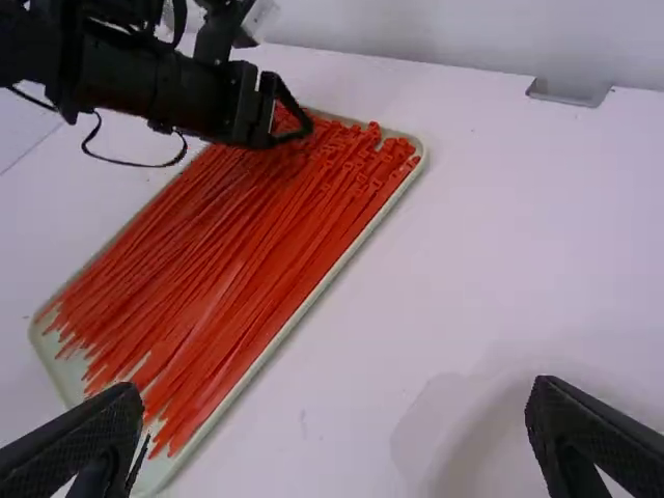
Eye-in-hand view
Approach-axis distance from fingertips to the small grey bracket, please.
~34.2 cm
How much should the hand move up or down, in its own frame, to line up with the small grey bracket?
up 4.5 cm
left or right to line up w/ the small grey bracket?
right
